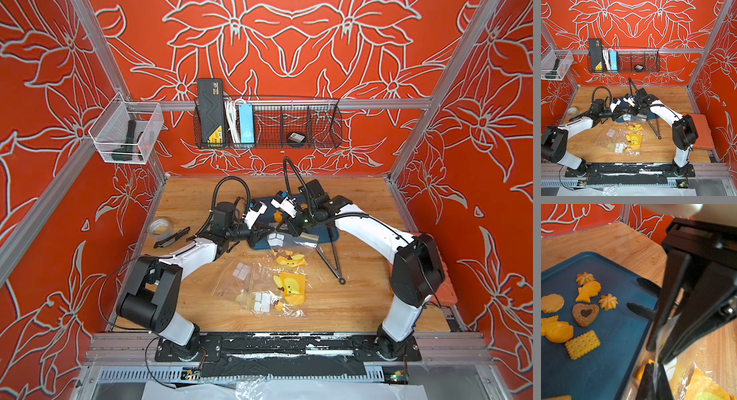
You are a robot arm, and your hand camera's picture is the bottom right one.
Along the gripper's forward direction, how far do the fingertips have left to the bag at [698, 384]? Answer in a sentence.
In the pointing direction, the distance still to close between the jaws and the bag at [698, 384] is 9.1 centimeters.

How far to the left or right of where the gripper is pointing is the bag at [698, 384]? Answer in a sentence.
The side offset from the fingertips to the bag at [698, 384] works out to 8.4 centimeters right.

Is the bag at [698, 384] higher or lower than the gripper's aim point in the wrist camera, and by what distance? Answer in a sentence.
The up/down move of the end effector in its own frame that lines it up with the bag at [698, 384] is 17.0 centimeters down.

